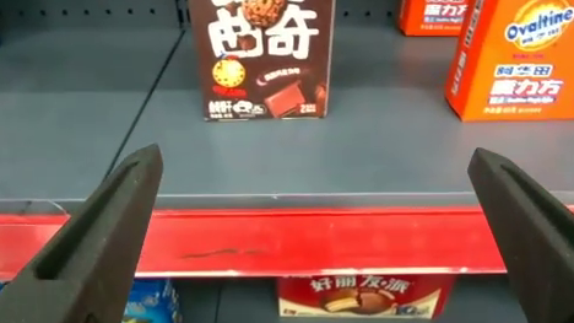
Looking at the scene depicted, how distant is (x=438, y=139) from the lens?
0.284m

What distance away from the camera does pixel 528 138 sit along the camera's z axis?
0.283m

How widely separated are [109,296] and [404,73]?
34.1 cm

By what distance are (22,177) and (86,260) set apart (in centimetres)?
21.6

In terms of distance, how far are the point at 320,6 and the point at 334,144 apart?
9.4 centimetres

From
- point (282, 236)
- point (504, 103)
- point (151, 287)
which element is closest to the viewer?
point (282, 236)

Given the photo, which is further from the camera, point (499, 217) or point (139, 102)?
point (139, 102)

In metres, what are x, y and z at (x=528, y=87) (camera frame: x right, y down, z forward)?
(0.175, -0.053, 0.287)

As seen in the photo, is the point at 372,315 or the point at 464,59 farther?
the point at 372,315

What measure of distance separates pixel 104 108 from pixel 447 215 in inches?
10.58

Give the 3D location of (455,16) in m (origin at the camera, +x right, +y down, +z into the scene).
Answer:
(0.182, -0.156, 0.431)

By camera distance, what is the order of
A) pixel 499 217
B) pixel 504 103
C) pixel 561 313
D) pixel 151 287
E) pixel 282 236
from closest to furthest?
pixel 561 313
pixel 499 217
pixel 282 236
pixel 504 103
pixel 151 287

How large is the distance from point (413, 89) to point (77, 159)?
0.271 metres

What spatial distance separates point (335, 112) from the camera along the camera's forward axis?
31.6 cm

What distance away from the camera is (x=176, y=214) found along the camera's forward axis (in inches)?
9.18

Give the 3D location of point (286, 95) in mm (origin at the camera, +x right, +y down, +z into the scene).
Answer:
(0, -49, 300)

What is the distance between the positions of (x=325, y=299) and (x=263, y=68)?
440mm

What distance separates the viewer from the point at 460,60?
30.0 cm

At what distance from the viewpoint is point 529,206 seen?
96 mm

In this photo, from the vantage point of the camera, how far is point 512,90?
11.33 inches

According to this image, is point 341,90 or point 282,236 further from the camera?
point 341,90

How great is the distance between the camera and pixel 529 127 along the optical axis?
29.5 centimetres

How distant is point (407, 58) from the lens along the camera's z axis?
40.1 cm
